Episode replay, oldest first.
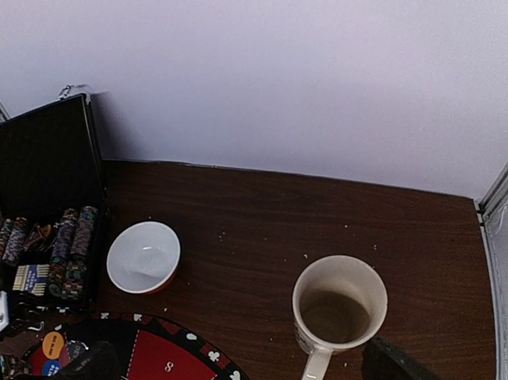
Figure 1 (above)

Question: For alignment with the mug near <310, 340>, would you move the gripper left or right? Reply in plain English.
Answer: Right, that's it.

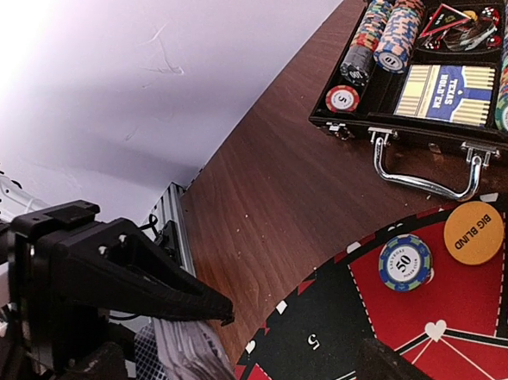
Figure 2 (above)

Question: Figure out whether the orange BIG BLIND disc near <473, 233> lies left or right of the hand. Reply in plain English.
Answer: It's right for the orange BIG BLIND disc near <473, 233>.

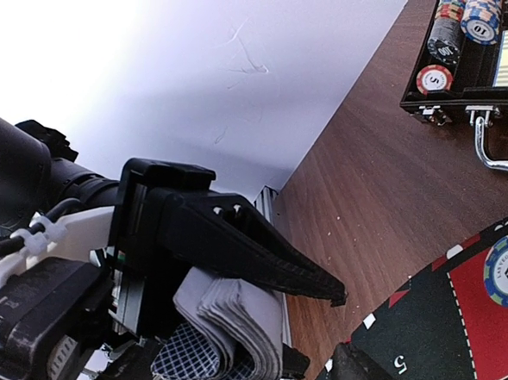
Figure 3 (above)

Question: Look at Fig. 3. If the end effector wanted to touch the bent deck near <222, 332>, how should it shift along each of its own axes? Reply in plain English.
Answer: Approximately 0.6 cm to the left, 1.4 cm up and 0.2 cm forward.

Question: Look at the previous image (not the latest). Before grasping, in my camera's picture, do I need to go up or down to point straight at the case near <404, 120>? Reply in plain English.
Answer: Up, in its own frame.

